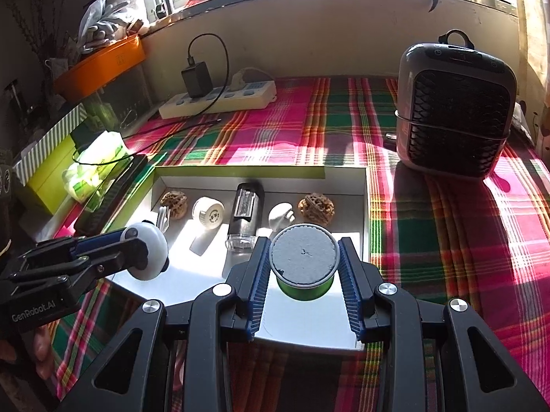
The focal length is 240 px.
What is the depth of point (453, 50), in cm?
15.1
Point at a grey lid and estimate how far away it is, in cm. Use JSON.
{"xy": [304, 251], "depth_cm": 11.0}
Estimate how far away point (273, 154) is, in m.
0.295
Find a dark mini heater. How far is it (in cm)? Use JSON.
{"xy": [456, 94], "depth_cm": 16.2}
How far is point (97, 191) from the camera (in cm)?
29.2
